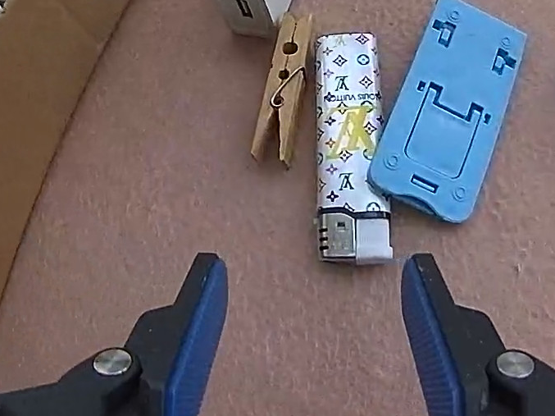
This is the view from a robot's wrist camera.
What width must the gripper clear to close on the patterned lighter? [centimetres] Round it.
~2 cm

